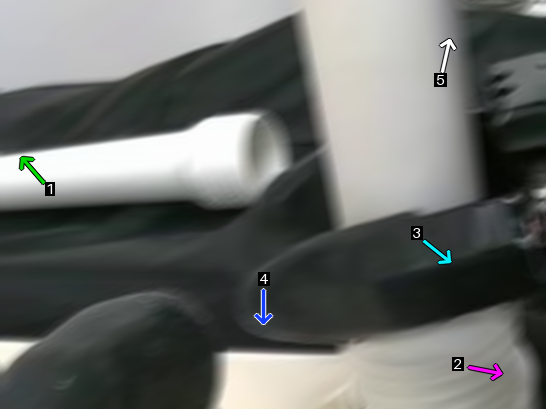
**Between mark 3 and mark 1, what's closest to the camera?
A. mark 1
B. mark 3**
B

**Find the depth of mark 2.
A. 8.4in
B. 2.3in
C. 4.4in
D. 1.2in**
A

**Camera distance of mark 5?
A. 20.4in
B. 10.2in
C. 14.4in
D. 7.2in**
D

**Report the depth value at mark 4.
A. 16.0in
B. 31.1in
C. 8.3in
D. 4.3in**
C

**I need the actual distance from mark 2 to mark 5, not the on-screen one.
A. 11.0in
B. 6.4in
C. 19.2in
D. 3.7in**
D

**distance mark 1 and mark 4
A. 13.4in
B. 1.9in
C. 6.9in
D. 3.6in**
A

